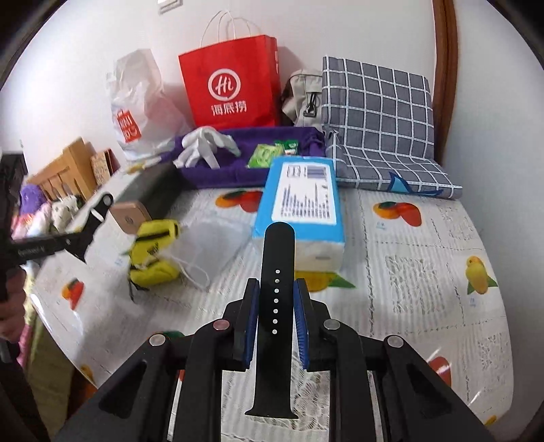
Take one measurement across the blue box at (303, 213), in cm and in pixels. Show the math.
Physical span ≈ 8.6 cm
Edge pixels: (257, 211), (341, 215)
Span in pixels = sqrt((341 - 257)^2 + (215 - 211)^2) = 84 px
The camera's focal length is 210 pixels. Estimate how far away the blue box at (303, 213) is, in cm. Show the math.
Depth = focal length * physical span / span in pixels = 210 * 8.6 / 84 = 21.5 cm
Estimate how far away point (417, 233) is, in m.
0.250
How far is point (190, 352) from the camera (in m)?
0.057
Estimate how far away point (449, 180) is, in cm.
28.9
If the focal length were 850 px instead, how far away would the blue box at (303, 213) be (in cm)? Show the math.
Depth = focal length * physical span / span in pixels = 850 * 8.6 / 84 = 87.0 cm
